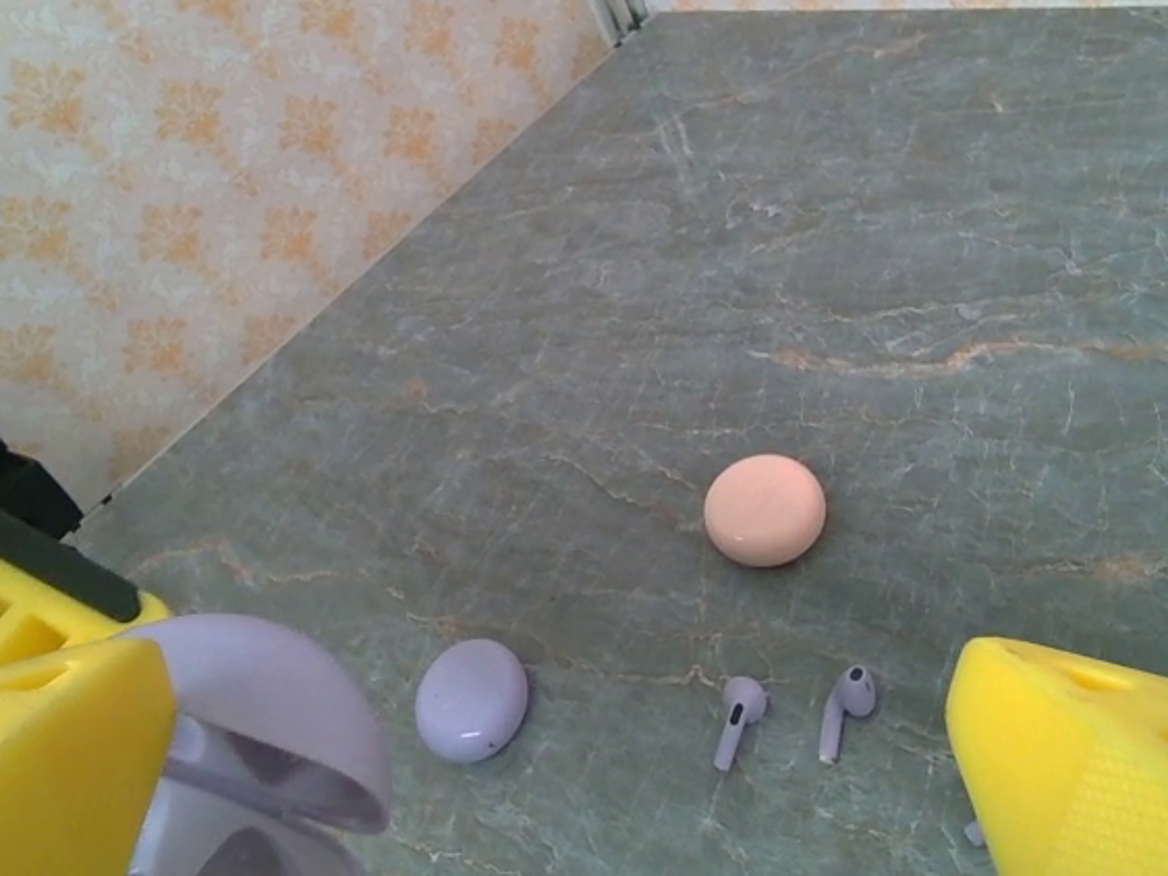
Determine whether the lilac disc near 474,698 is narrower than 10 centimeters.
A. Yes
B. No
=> A.
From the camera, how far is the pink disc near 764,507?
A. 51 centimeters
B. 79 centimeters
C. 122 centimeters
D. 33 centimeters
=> D.
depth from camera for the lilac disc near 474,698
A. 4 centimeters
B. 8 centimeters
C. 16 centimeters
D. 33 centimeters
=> D.
